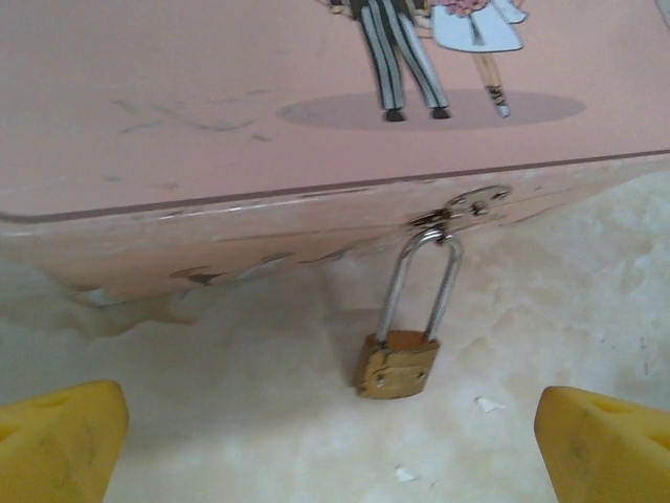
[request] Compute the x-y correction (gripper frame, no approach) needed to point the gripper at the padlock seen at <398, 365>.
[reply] right: 0.025 metres, down: 0.034 metres
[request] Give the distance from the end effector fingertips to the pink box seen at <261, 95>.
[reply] 0.072 metres
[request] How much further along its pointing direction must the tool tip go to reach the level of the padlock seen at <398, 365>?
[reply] 0.053 metres
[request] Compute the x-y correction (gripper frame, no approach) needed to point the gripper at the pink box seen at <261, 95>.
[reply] left: 0.016 metres, up: 0.063 metres
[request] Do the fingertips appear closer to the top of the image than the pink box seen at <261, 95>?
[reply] no
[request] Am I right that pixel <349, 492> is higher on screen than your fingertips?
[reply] no
